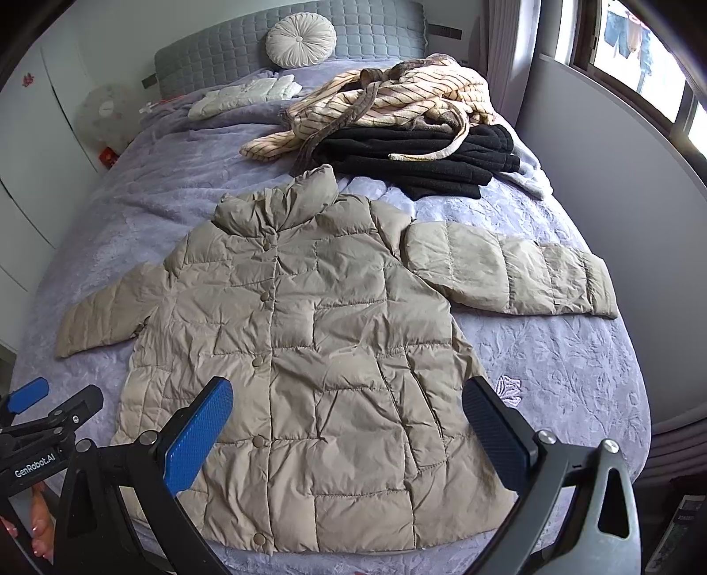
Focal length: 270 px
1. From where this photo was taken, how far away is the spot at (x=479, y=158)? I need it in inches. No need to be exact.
Depth: 19 in.
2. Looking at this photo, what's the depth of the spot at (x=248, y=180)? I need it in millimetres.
Maybe 589 mm.
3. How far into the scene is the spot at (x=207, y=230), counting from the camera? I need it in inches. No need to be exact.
About 17 in from the camera.
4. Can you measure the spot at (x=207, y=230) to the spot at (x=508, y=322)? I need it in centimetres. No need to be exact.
Somewhere around 53 cm.
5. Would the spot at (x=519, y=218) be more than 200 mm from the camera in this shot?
Yes.
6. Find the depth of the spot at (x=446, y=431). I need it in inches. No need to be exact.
It's about 10 in away.
